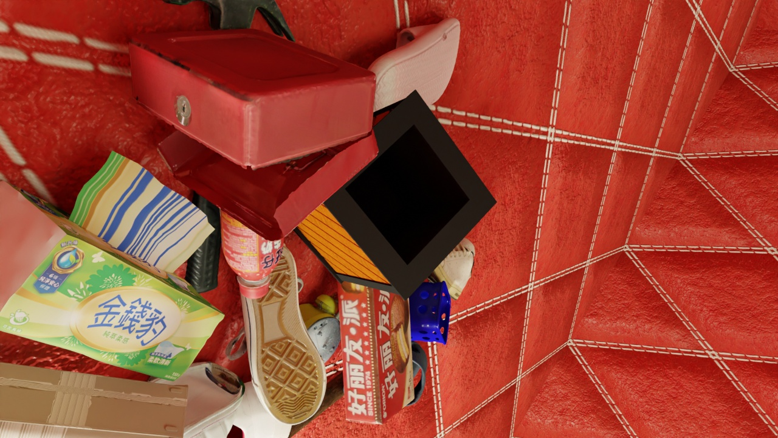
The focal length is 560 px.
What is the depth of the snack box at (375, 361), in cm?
80.5
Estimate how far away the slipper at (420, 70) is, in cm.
69.8
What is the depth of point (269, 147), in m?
0.367
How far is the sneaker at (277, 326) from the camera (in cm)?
68.1
